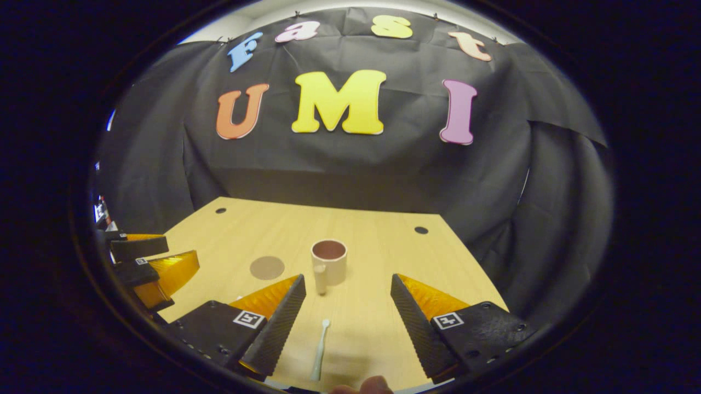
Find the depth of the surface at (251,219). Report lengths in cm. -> About 61.7 centimetres.
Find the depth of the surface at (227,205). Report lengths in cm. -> About 71.5 centimetres.
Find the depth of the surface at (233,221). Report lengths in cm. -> About 58.7 centimetres.
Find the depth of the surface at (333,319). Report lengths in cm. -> About 28.3 centimetres.
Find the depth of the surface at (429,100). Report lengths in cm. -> About 48.2 centimetres.
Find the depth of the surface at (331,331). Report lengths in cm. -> About 25.5 centimetres.
